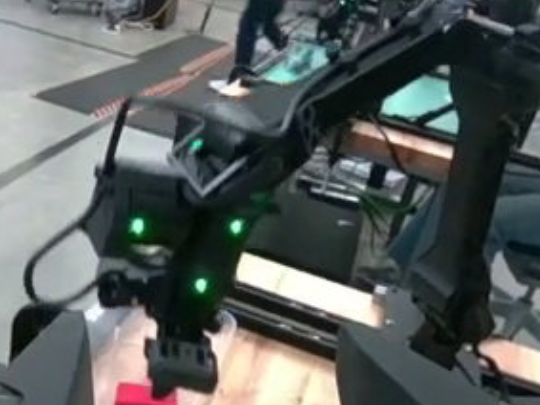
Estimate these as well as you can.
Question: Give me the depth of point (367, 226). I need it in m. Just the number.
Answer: 2.532

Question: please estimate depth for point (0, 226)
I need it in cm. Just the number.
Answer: 246.2

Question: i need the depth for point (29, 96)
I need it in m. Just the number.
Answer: 3.866

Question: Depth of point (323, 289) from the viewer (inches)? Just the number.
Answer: 35.5

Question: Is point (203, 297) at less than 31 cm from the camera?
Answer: No

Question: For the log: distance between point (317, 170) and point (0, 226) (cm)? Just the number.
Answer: 134.2

